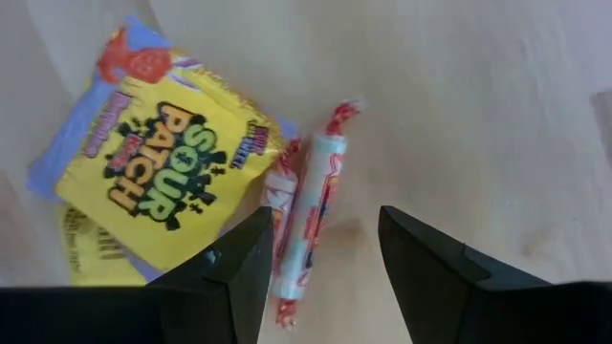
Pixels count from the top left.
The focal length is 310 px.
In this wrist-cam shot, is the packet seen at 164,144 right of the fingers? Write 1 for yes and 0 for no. 0
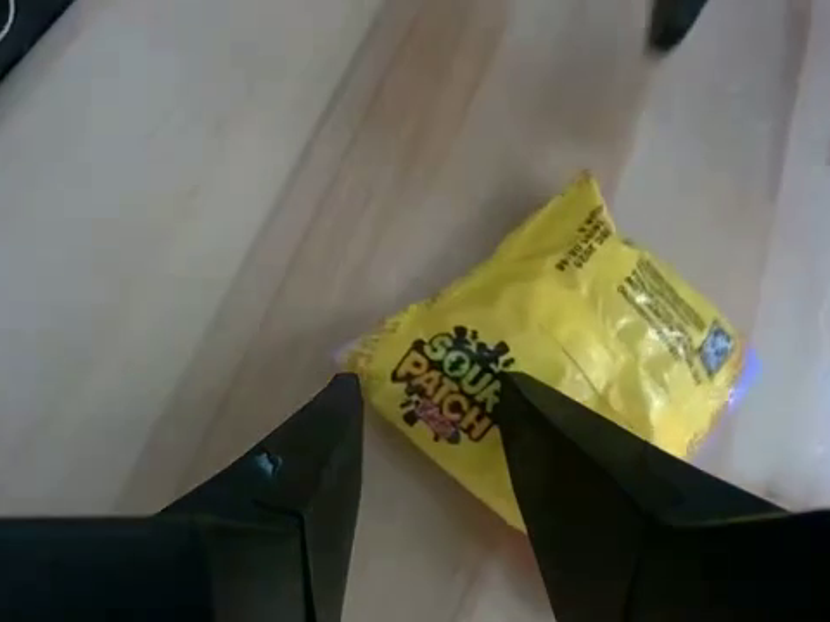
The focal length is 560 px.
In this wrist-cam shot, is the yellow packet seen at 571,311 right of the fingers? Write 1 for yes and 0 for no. 1
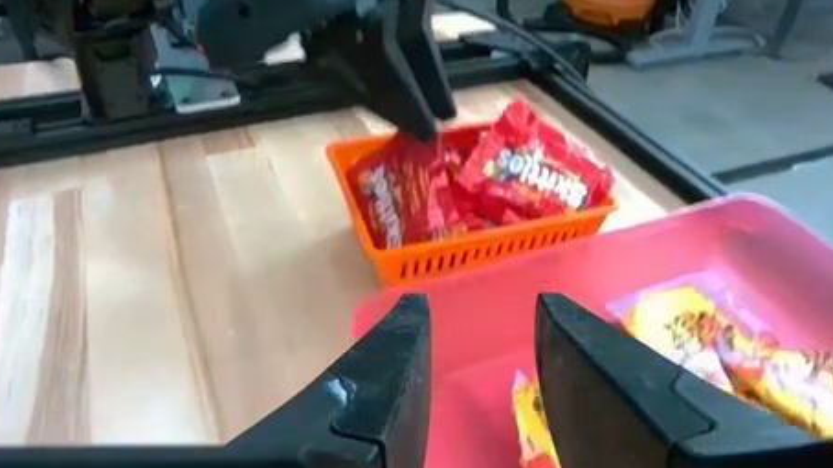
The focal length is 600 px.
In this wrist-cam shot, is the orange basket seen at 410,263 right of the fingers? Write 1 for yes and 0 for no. 0
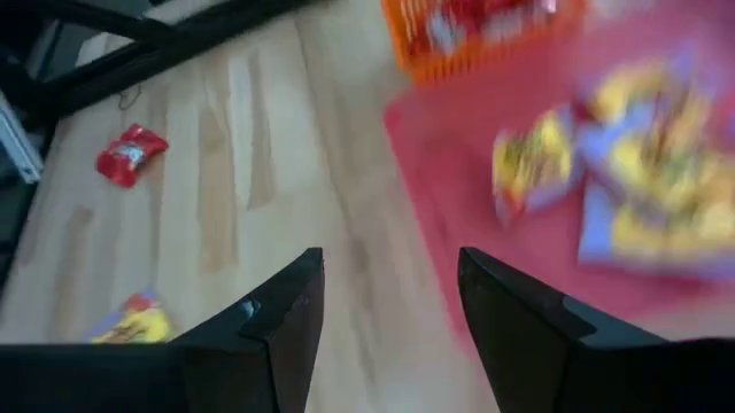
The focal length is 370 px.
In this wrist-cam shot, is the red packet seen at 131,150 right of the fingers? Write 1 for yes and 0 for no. 0
